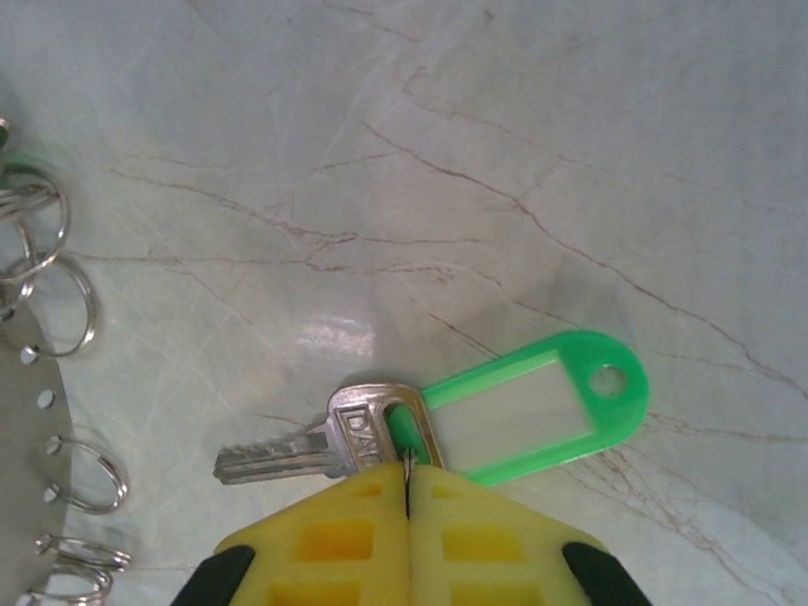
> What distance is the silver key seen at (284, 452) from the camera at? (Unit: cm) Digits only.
10
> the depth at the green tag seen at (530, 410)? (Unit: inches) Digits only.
4
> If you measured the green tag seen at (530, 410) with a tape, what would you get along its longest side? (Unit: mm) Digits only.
39
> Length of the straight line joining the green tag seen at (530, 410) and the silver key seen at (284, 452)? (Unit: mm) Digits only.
52
